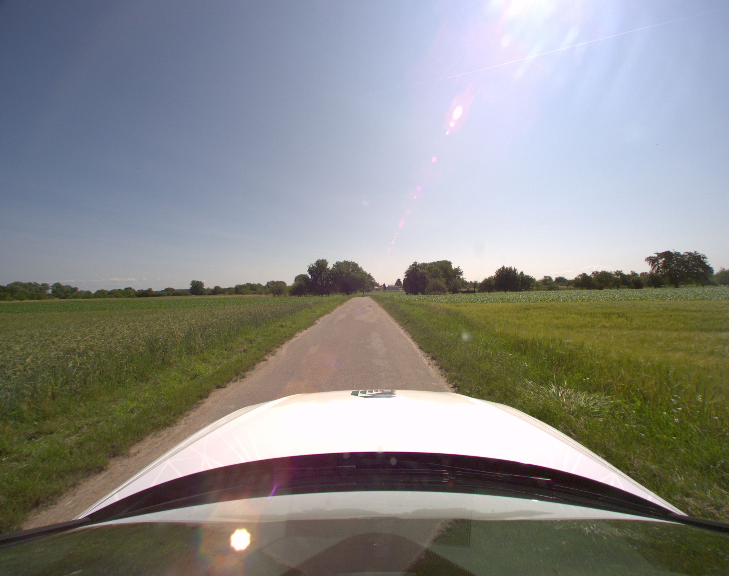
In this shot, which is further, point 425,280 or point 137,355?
point 425,280

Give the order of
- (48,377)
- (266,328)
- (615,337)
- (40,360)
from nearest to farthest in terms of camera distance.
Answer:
1. (48,377)
2. (40,360)
3. (615,337)
4. (266,328)

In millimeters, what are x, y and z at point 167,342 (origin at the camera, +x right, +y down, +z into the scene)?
(-4389, 1208, 5930)

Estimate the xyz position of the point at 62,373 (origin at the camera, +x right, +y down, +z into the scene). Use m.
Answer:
(-4.86, 1.37, 4.32)

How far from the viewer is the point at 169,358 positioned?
18.9 feet

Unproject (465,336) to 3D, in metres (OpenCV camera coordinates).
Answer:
(2.42, 1.25, 6.89)

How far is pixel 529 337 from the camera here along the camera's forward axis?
18.9 feet

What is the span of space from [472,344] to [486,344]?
0.38 meters

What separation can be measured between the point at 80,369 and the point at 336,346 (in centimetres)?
476

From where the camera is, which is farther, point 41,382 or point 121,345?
point 121,345

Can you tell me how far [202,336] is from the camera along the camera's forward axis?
7231mm

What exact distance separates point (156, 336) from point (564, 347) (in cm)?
881

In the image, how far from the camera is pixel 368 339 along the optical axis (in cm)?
828

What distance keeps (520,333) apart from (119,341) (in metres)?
9.21

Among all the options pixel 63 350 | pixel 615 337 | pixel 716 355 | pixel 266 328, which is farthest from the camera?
pixel 266 328

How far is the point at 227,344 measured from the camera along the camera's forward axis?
7.43m

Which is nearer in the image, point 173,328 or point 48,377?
point 48,377

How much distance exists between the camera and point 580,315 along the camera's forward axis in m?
13.1

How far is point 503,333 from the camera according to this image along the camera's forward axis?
6.58 m

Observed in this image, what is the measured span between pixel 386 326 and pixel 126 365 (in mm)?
7775

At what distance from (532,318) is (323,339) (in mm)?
9444

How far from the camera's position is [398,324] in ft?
36.8

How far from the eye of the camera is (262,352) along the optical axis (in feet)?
22.7
